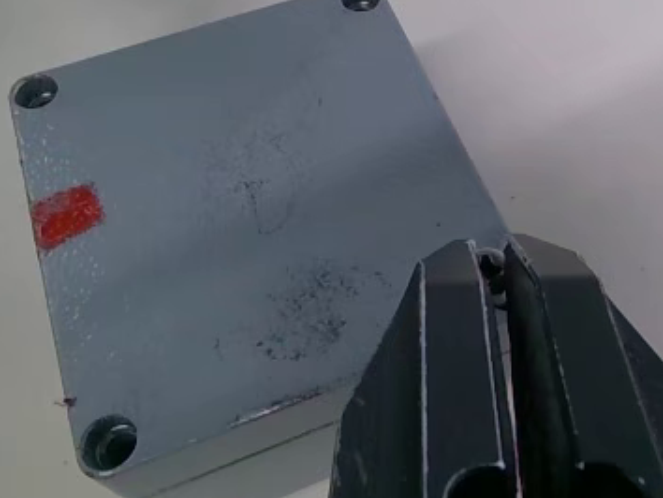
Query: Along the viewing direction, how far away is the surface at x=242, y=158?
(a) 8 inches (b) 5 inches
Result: (b) 5 inches
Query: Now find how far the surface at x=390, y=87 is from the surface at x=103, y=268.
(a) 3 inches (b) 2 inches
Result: (b) 2 inches
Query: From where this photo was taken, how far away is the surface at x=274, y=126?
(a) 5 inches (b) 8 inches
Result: (a) 5 inches
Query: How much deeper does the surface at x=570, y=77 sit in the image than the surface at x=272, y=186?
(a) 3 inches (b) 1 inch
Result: (a) 3 inches
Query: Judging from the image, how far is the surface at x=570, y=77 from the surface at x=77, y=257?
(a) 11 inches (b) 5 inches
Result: (b) 5 inches
